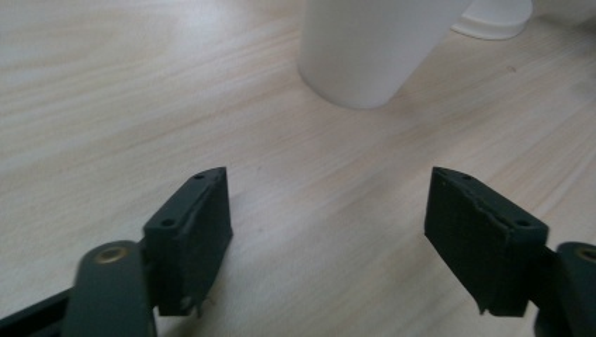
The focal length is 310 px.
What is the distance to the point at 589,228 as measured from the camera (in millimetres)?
136

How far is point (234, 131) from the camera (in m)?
0.127

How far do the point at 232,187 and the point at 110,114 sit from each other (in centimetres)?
5.8

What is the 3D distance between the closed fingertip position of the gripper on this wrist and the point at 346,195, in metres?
0.013

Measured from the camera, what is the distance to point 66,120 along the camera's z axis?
11.6cm

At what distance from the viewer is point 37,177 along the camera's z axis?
10.3 cm

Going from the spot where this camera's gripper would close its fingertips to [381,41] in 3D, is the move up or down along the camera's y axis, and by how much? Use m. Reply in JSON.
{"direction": "up", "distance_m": 0.054}

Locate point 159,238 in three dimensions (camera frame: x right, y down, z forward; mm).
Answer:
(-28, 14, 62)

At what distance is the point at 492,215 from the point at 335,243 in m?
0.053

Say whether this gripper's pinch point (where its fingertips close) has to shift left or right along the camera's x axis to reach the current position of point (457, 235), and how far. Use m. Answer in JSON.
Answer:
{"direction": "right", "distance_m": 0.033}

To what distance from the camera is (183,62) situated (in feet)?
0.464

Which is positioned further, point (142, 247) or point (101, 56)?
point (101, 56)

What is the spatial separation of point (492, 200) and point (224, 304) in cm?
8.1

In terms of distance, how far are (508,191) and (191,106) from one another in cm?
14.6

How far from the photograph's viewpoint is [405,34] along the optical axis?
0.361 feet

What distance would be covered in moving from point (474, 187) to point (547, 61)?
187 millimetres

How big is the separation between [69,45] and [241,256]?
0.122 m

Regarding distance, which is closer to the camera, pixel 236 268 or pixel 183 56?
pixel 236 268

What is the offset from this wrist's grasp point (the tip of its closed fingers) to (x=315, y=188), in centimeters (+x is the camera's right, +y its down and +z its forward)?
(-0.3, 0.2, 0.7)

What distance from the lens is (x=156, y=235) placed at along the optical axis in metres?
0.062

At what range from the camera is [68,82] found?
12.4 centimetres

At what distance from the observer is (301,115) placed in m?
0.137

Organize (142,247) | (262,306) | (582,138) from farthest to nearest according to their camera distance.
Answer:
(582,138) → (262,306) → (142,247)

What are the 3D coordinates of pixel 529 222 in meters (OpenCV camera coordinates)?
(0.050, 0.012, 0.065)

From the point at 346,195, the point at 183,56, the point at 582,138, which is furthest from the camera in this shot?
the point at 582,138

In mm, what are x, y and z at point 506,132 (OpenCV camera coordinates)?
(110, -18, 158)

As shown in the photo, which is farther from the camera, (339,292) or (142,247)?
(339,292)
